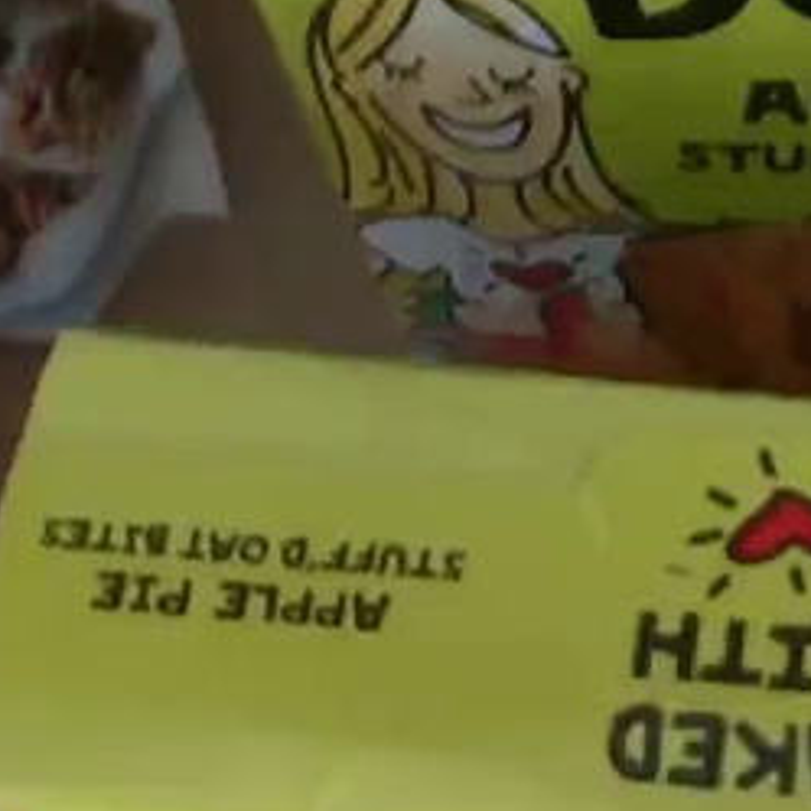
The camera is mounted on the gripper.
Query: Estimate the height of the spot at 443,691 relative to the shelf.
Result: ~153 mm
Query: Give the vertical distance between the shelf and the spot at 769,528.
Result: ~153 mm
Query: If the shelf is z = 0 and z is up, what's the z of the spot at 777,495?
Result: ~153 mm
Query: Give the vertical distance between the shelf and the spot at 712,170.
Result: ~90 mm
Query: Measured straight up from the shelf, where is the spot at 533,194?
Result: ~82 mm
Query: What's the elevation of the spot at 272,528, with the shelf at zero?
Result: ~153 mm
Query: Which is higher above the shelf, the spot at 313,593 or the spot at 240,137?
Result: the spot at 313,593
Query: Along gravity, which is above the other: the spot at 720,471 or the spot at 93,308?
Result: the spot at 720,471
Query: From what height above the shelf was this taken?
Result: ~321 mm
